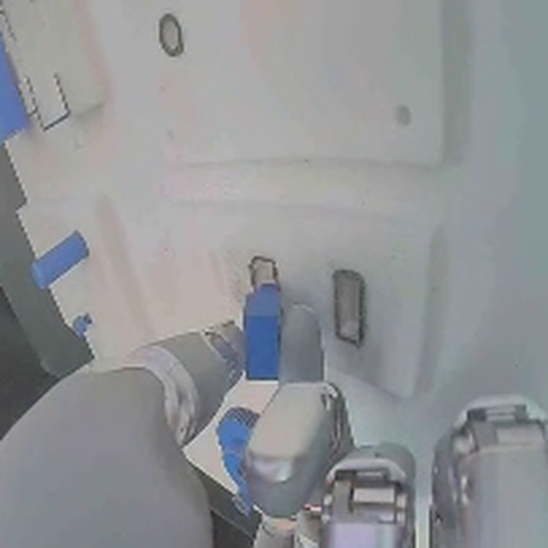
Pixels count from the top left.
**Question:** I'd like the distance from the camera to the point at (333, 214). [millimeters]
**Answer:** Roughly 124 mm from the viewpoint.

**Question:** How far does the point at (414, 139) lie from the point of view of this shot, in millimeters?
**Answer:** Approximately 97 mm.

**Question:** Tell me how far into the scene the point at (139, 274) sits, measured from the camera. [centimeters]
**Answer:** Maybe 22.3 cm.

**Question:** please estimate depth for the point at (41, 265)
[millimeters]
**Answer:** That's 202 mm.

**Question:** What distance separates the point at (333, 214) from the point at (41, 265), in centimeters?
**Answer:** My estimate is 18.1 cm.

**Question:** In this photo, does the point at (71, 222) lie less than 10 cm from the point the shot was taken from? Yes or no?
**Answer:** No

